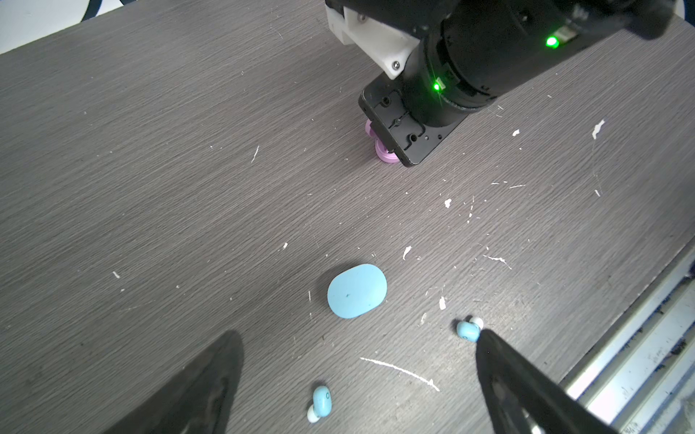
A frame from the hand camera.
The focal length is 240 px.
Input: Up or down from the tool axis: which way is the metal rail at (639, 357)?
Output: Down.
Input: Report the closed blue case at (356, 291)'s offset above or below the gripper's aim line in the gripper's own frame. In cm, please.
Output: 8.0 cm down.
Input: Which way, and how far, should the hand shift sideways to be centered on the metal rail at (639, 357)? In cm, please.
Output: 28.4 cm right.
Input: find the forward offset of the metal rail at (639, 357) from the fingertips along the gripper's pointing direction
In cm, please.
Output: 9.0 cm.
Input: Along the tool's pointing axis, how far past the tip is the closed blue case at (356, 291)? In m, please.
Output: 0.109 m.
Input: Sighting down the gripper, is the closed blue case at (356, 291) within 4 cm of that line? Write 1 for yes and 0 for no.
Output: 0
